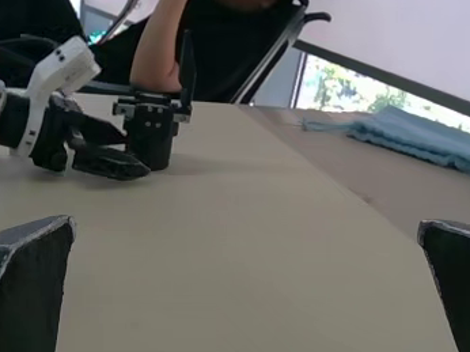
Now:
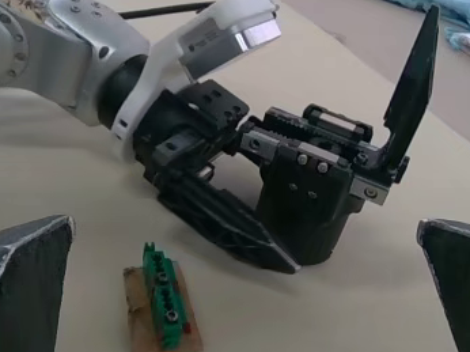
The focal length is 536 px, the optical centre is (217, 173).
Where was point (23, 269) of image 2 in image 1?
on the gripper
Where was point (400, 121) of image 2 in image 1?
moved
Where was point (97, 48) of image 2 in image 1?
moved
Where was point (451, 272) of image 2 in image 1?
on the gripper
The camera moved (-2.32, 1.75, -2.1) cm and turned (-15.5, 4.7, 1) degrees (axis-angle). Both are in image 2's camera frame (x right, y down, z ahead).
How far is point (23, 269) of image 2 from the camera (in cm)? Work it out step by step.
Match in image 1: it moves with the camera, so can't triangulate
Depth by eye ≈ 7.8 cm
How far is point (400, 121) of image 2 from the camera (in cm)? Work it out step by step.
Match in image 1: it moved, so can't triangulate
Depth by eye ≈ 23.3 cm
